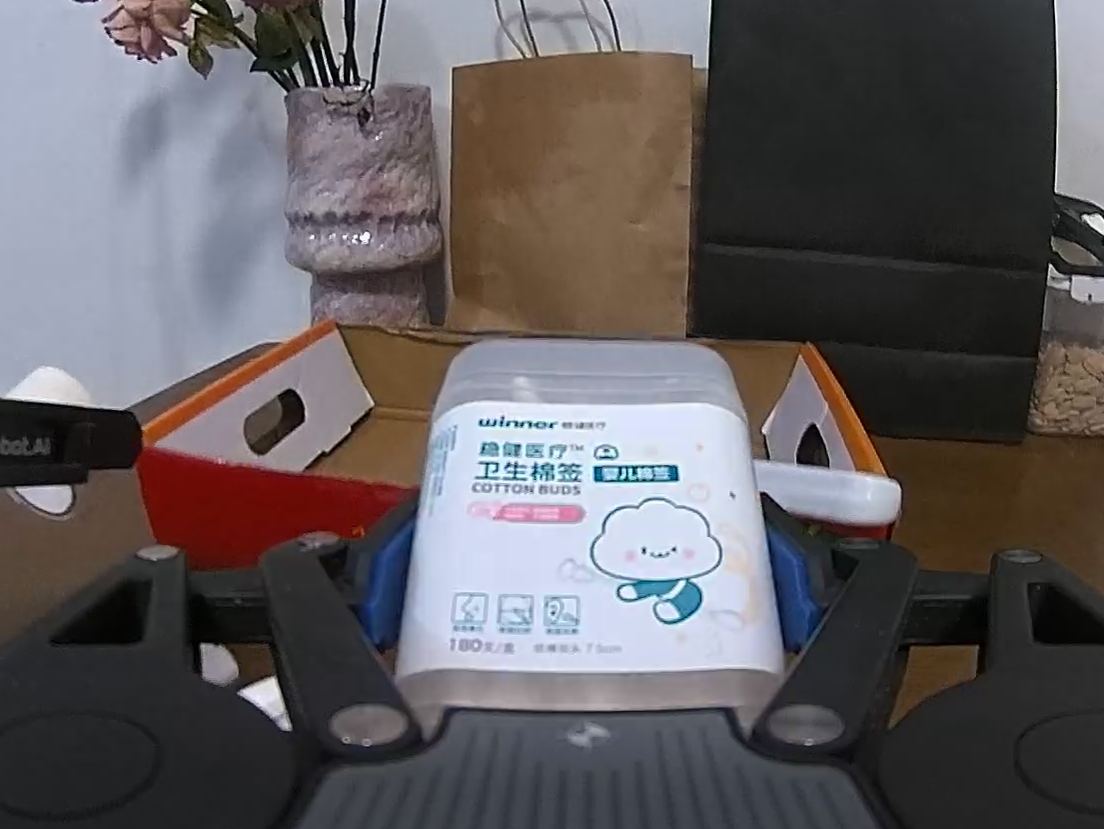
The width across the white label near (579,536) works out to 5.3 centimetres.
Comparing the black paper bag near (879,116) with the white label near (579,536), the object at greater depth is the black paper bag.
